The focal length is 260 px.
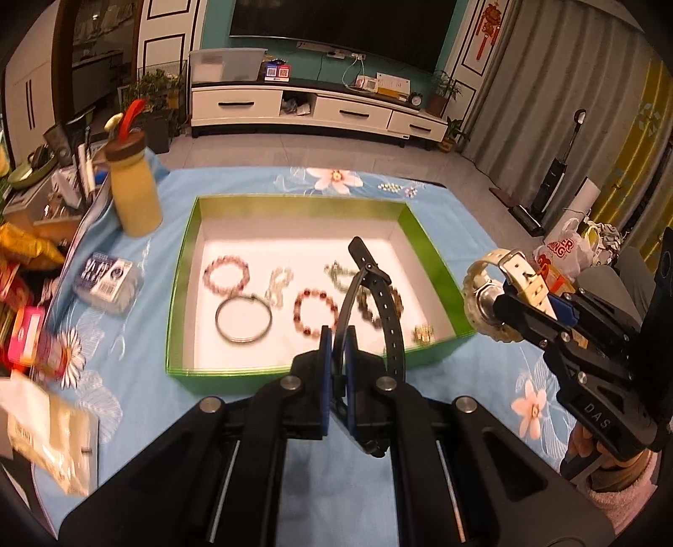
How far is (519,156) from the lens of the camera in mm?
1775

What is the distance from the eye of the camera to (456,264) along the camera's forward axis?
403 millimetres

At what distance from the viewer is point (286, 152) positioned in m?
1.482

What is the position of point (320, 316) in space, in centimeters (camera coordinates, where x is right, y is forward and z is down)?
(-1.7, 28.0, 5.4)

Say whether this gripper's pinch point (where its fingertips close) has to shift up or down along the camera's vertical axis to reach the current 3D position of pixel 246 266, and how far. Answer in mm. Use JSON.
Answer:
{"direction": "up", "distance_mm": 35}

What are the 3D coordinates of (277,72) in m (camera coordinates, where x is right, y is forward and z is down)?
(-0.385, 1.307, -1.273)

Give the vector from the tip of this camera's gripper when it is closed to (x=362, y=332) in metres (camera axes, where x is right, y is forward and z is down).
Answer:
(0.029, 0.148, 0.037)

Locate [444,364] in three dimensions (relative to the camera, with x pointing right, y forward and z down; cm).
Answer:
(12.9, 27.3, 11.5)

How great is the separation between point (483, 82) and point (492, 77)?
128 mm

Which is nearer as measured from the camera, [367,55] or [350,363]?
[350,363]

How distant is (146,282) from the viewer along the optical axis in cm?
25.0

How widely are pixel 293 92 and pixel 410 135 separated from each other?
42.92 inches

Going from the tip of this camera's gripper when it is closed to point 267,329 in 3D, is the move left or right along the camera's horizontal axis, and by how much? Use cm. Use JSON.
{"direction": "left", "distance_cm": 7.0}

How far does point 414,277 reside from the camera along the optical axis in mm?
331

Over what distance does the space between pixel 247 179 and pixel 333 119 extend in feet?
5.001

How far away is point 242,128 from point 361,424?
1.883m

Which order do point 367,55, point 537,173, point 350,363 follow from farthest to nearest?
point 537,173, point 367,55, point 350,363

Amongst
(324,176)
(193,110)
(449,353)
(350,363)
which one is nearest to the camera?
(350,363)

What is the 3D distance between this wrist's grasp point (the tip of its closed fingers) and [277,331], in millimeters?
144

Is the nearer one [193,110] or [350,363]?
[350,363]

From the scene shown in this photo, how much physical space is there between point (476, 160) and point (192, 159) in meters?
2.581

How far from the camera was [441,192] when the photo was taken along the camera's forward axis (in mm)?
574

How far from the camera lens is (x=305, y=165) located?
4.674 ft

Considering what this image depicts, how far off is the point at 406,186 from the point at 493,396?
45.2 centimetres

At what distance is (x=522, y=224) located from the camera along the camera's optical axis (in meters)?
1.661

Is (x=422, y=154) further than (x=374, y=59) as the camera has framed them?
Yes

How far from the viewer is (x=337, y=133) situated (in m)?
1.789
